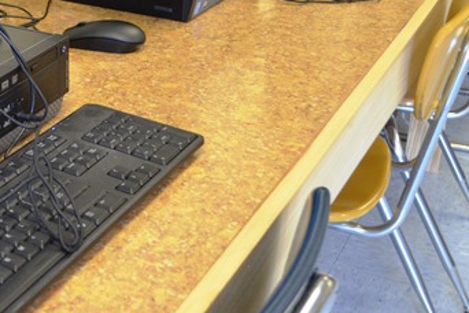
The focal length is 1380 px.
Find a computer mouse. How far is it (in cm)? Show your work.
Position in the image: (106, 36)
Opposite edges: (63, 33), (144, 37)
Apparent size = √((144 − 63)² + (37 − 33)²) = 81 px
Physical size ≈ 10.8 cm
Distance = focal length × physical size / apparent size = 1380 × 10.8 / 81 = 184.0 cm
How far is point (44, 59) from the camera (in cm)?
160.7
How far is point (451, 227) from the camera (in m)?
2.67
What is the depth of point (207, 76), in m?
1.78
